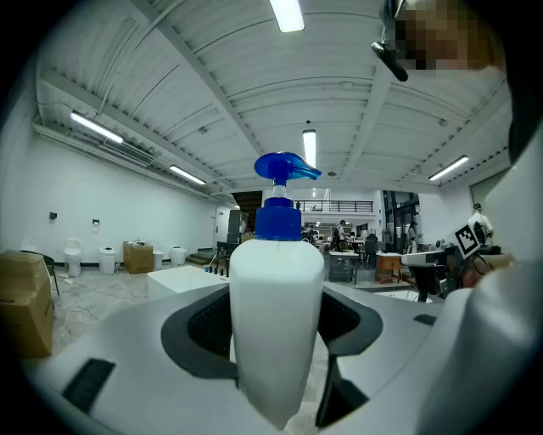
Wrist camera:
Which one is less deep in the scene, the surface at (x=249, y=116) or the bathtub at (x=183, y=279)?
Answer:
Going with the bathtub at (x=183, y=279).
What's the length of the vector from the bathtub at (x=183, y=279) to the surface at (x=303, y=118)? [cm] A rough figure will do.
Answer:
Around 276 cm, point to point.
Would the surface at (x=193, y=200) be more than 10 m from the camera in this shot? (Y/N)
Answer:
N
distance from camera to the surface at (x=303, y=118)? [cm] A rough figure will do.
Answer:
It's 164 cm away.
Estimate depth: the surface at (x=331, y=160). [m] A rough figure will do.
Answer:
It's about 2.67 m away.
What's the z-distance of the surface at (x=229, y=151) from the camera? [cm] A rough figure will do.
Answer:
Depth: 259 cm.
